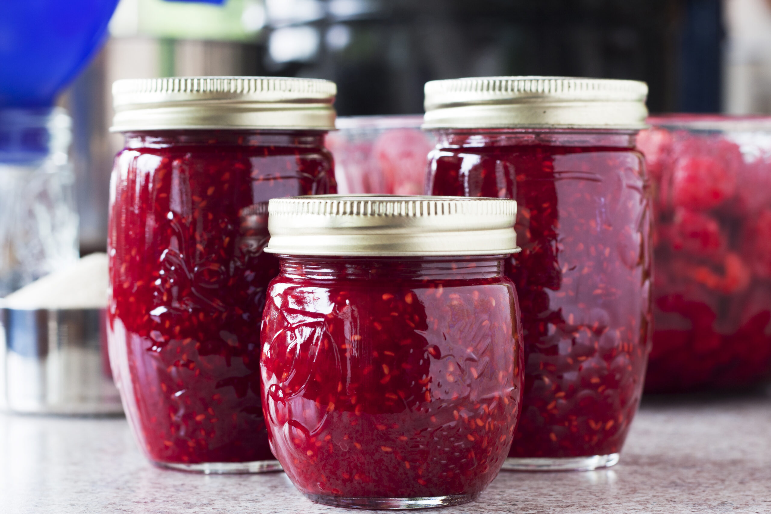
Q1. Find the depth of the gold metal jar lid at pixel [390, 225]. Use cm.
A1. That's 43.9 centimeters.

Q2. Answer this for the image: the spot at pixel [315, 345] closer to the camera than the whole raspberry at pixel [701, 182]?
A2. yes

Q3. What's the distance from my viewpoint to the spot at pixel [571, 380]? Use cm.
A3. Depth: 49.1 centimeters.

Q4. How far away does the spot at pixel [139, 238] sit from the point where this was shot? Use cm.
A4. Roughly 48.9 centimeters.

Q5. the depth at the spot at pixel [288, 188]? Use cm.
A5. About 48.8 centimeters.

Q6. In three-dimensional space, how far apart are the gold metal jar lid at pixel [390, 225] and the whole raspberry at pixel [701, 182]? Use cm.
A6. My estimate is 18.8 centimeters.

Q7. How far do you reckon the spot at pixel [315, 345] is from the spot at pixel [571, 380]? Use cm.
A7. Around 9.3 centimeters, point to point.

